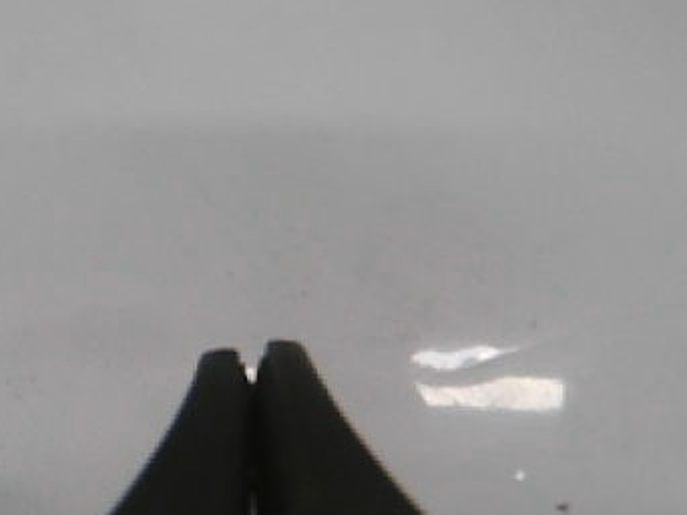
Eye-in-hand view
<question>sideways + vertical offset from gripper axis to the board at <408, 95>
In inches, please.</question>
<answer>right 1.2 inches and up 0.6 inches</answer>
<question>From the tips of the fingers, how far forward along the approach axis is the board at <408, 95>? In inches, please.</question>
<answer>3.3 inches</answer>
